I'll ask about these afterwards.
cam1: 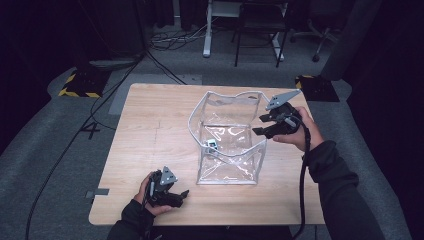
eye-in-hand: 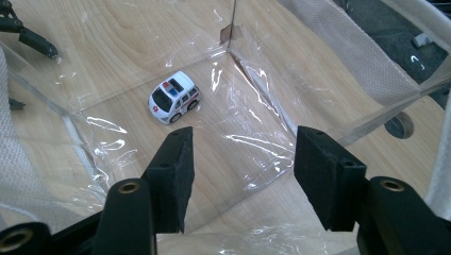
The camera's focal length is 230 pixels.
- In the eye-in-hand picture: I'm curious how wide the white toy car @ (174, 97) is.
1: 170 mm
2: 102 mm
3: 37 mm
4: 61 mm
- 4
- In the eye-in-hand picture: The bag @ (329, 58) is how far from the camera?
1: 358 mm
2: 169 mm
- 1
